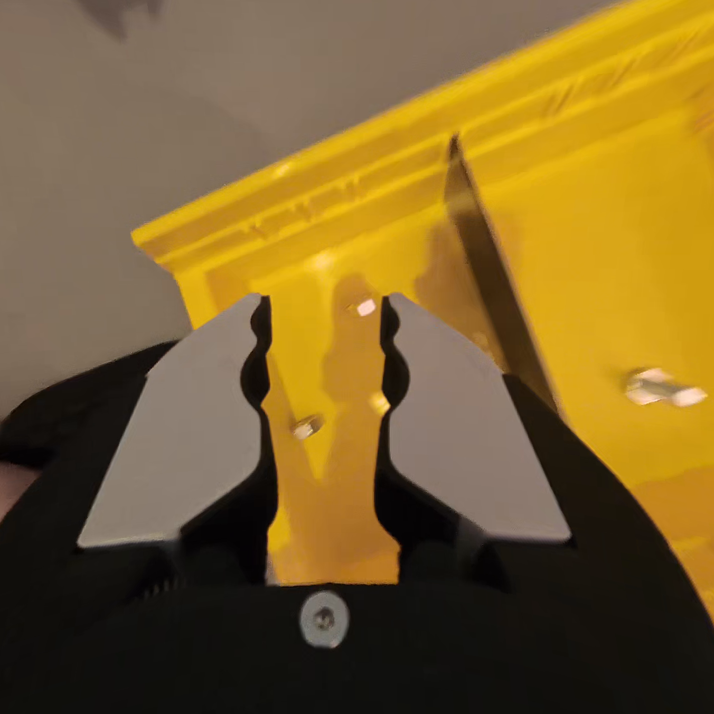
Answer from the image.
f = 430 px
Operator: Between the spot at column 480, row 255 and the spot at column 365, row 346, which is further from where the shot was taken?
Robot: spot at column 365, row 346
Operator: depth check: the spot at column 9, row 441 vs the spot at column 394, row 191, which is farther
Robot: spot at column 9, row 441
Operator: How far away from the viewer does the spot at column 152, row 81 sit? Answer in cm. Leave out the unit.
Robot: 25.8
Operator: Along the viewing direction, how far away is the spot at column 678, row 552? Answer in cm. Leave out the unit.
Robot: 19.6
